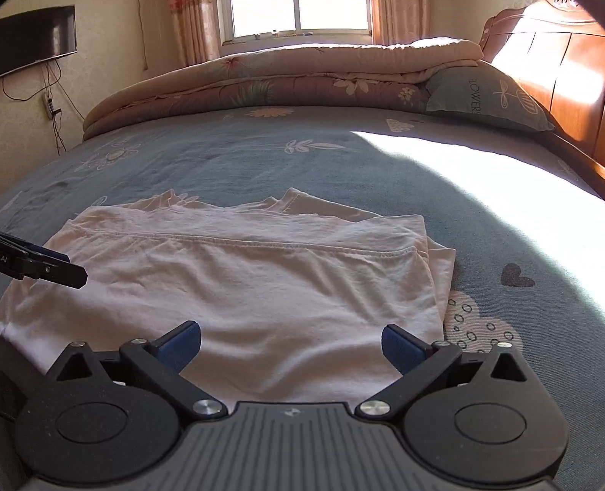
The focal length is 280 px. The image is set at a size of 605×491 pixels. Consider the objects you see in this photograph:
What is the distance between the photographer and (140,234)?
0.923 ft

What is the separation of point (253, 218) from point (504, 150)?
1.914 ft

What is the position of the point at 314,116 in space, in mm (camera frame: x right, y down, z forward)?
(35, -344, 710)

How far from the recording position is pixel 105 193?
0.413m

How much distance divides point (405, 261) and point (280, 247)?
10.5 centimetres

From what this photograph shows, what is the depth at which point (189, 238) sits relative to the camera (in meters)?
0.266

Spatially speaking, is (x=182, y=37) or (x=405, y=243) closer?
(x=405, y=243)

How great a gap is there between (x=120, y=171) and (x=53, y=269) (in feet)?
1.402

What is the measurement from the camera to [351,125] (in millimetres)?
609

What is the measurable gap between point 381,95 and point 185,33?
7.381ft

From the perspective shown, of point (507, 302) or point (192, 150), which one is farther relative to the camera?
point (192, 150)

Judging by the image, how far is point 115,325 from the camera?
0.183 meters

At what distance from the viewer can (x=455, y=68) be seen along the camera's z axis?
2.168ft

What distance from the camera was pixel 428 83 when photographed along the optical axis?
0.731 m

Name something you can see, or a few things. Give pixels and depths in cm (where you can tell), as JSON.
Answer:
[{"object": "pillow", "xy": [489, 99], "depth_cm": 58.8}, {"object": "headboard", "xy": [561, 66]}, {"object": "quilt", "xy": [264, 82], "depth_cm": 85.8}]

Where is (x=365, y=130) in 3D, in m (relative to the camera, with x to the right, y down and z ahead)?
(0.135, -0.246, 0.571)

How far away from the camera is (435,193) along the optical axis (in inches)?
13.35
